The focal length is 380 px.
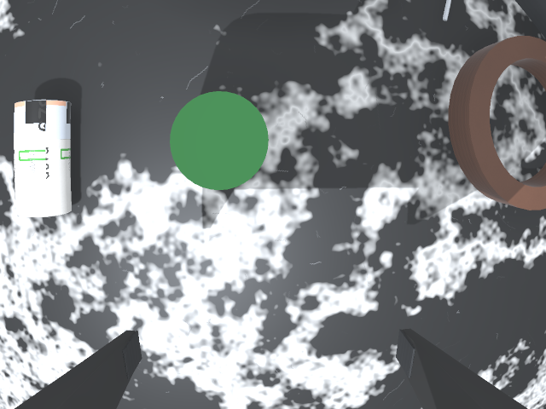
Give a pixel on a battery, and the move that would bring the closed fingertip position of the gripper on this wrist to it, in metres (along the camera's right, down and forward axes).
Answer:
[42, 158], offset (-0.116, -0.074, 0.043)

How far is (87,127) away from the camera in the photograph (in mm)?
194

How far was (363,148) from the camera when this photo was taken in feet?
0.660

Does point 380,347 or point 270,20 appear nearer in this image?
point 270,20

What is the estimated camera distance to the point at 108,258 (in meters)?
0.207

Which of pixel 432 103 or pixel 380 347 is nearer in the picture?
pixel 432 103

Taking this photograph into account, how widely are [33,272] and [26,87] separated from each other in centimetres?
11.7

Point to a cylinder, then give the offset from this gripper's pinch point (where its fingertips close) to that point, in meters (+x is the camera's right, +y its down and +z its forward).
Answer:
(218, 141), offset (-0.015, -0.069, -0.013)

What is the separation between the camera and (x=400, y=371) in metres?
0.226

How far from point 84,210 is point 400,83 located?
0.195 meters

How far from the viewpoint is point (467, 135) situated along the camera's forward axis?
0.181m

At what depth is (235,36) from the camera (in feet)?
0.620

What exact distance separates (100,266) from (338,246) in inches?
5.55

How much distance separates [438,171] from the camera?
20.5cm

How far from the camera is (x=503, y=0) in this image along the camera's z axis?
0.616 ft

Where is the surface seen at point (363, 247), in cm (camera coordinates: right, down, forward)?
(5.2, 2.5, 21.0)

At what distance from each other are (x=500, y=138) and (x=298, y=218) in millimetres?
137

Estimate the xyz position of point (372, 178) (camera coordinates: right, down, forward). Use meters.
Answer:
(0.055, -0.014, 0.204)
